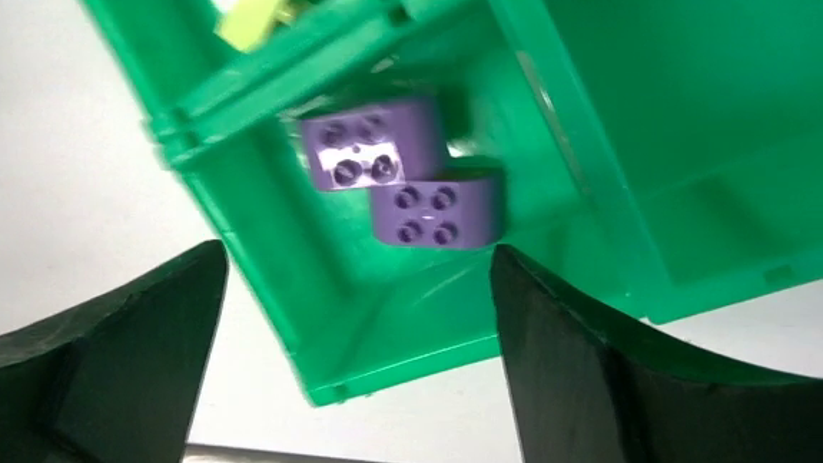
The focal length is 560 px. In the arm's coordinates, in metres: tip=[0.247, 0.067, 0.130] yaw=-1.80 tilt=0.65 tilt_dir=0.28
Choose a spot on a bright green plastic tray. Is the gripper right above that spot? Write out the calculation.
Bright green plastic tray: pixel (609, 9)
Going straight down, the gripper lands at: (448, 160)
Offset right in the picture ≈ 0.057 m
Offset up in the picture ≈ 0.061 m
Picture right, in the arm's axes = (cos(yaw), sin(yaw)) = (cos(-1.80), sin(-1.80)) = (-0.227, -0.974)
Picture up, in the arm's axes = (-sin(yaw), cos(yaw)) = (0.974, -0.227)
Move = offset right × picture right + offset up × picture up = 0.057 × (-0.227, -0.974) + 0.061 × (0.974, -0.227) = (0.046, -0.069) m
Goal = tip + move = (0.247, 0.067) + (0.046, -0.069) = (0.293, -0.002) m
Distance to move = √(0.046² + (-0.069)²) = 0.083 m
Lined up (within 0.02 m)? 0.083 ≥ 0.02, so no
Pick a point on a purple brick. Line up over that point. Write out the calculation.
Purple brick: pixel (388, 144)
Going straight down, the gripper lands at: (448, 160)
Offset right in the picture ≈ -0.019 m
Offset up in the picture ≈ 0.010 m
Picture right, in the arm's axes = (cos(yaw), sin(yaw)) = (cos(-1.80), sin(-1.80)) = (-0.227, -0.974)
Picture up, in the arm's axes = (-sin(yaw), cos(yaw)) = (0.974, -0.227)
Move = offset right × picture right + offset up × picture up = -0.019 × (-0.227, -0.974) + 0.010 × (0.974, -0.227) = (0.014, 0.016) m
Goal = tip + move = (0.247, 0.067) + (0.014, 0.016) = (0.261, 0.083) m
Distance to move = √(0.014² + 0.016²) = 0.021 m
Already lined up (within 0.02 m)? 0.021 ≥ 0.02, so no
